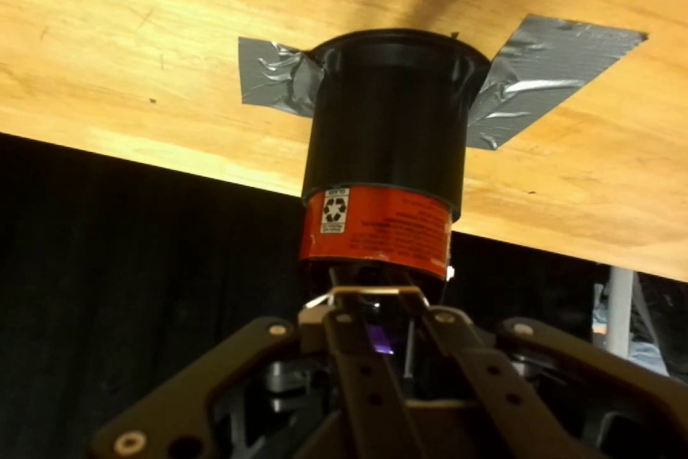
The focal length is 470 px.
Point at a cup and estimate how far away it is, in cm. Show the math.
Pixel: (379, 226)
Endpoints: (301, 239), (449, 246)
Apparent span = sqrt((449 - 301)^2 + (246 - 239)^2) = 148 px
Actual span: about 6.7 cm
Depth = focal length * actual span / apparent span = 470 * 6.7 / 148 = 21.3 cm
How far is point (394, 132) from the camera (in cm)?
20.8
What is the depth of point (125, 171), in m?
0.629
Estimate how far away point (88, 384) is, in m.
0.571
